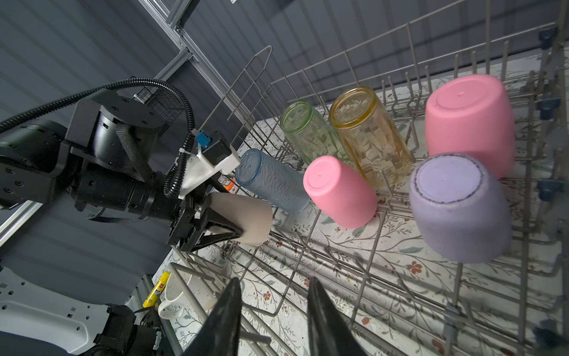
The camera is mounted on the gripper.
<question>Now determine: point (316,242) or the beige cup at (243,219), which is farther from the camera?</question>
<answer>point (316,242)</answer>
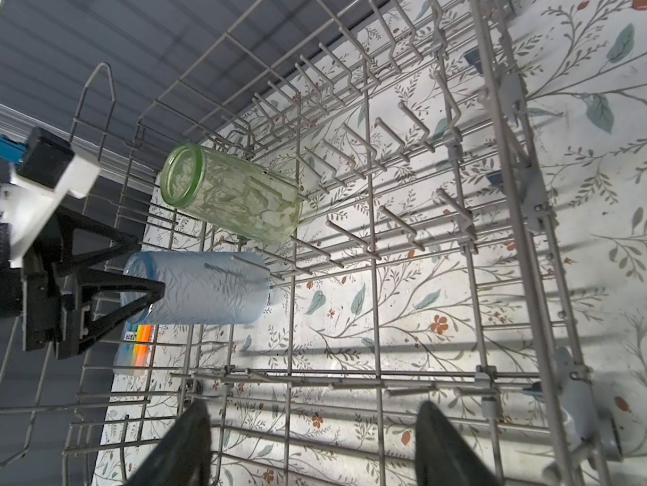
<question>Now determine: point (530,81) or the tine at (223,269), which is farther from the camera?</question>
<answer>the tine at (223,269)</answer>
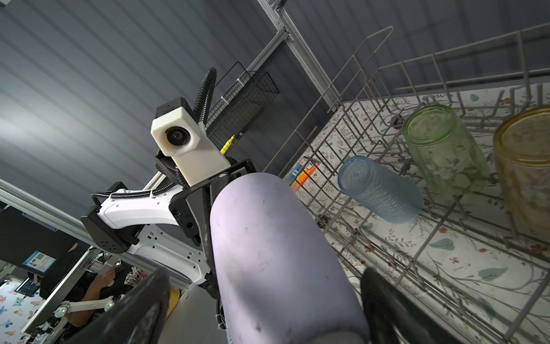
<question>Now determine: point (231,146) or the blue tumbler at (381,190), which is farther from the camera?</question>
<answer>point (231,146)</answer>
